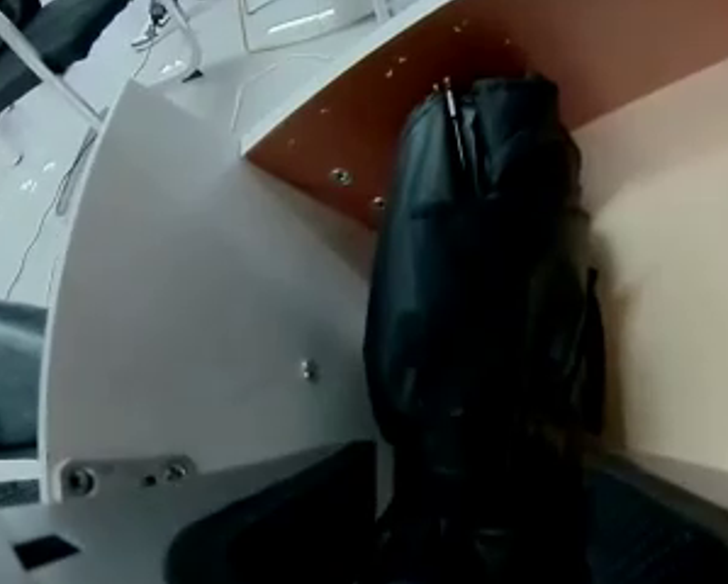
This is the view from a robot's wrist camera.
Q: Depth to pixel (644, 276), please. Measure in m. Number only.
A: 0.119
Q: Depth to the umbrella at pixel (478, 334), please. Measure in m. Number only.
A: 0.084
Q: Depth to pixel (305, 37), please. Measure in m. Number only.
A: 1.016
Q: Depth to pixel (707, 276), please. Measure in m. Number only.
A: 0.101
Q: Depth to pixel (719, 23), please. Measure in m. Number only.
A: 0.084
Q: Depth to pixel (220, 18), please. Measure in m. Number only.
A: 1.210
